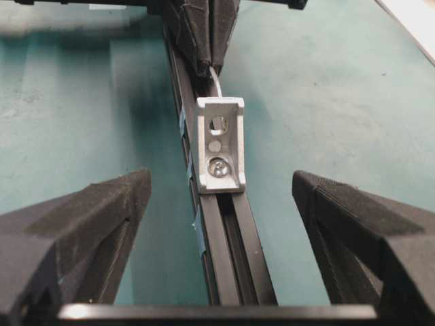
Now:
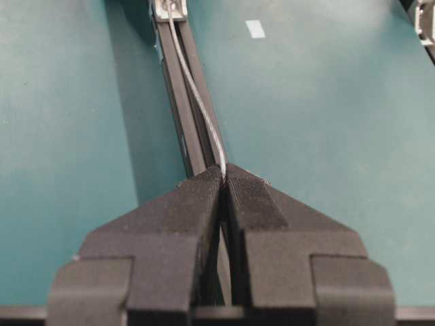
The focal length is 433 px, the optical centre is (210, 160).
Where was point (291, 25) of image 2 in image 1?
[381, 189]
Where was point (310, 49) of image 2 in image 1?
hidden
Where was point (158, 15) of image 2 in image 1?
[202, 184]
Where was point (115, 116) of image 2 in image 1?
out of view
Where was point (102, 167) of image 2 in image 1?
out of view
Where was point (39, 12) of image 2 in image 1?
[37, 164]
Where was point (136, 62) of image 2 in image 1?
[163, 244]
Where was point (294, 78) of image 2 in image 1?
hidden
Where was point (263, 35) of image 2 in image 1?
hidden
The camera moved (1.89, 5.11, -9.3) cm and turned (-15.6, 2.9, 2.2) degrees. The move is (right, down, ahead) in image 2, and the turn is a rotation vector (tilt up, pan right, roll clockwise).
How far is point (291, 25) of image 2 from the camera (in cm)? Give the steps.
Match in image 1: (381, 189)
Lens distortion: small
Without the rotation = (381, 189) rotated by (15.6, -2.9, -2.2) degrees = (358, 64)
Parallax in x = 358 − 291 = 67 px
Pixels from centre = 358 − 210 = 148 px
Depth = (focal length × move right − pixels from centre × move ahead) ÷ parallax = (433 × 1.89 − 148 × (-9.3)) ÷ 67 = (818.37 − (-1376.4)) ÷ 67 = 2194.77 ÷ 67 = 32.8 cm
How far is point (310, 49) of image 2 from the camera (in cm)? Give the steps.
Match in image 1: hidden, so can't triangulate
Depth by eye ≈ 32.0 cm
